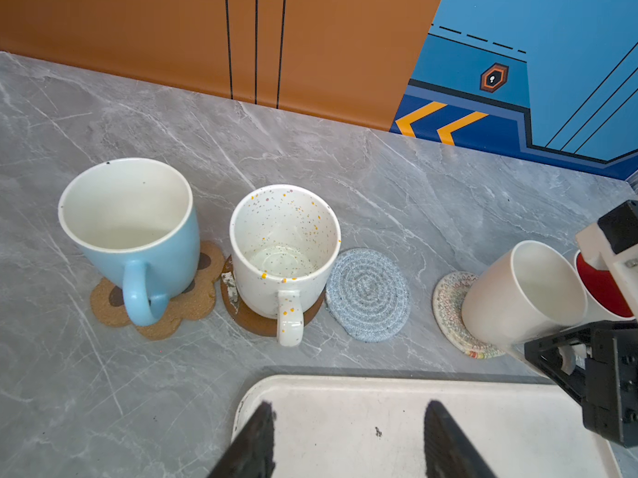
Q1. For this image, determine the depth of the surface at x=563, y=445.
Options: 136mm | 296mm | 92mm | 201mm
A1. 296mm

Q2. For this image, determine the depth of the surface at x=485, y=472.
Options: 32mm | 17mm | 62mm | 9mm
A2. 62mm

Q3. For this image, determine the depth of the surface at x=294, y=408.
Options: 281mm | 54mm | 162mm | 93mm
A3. 281mm

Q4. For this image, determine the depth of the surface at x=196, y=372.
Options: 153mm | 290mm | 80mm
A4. 290mm

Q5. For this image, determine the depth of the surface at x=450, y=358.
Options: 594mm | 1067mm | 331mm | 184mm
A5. 331mm

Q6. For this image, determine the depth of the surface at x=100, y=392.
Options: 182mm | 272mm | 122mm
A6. 272mm

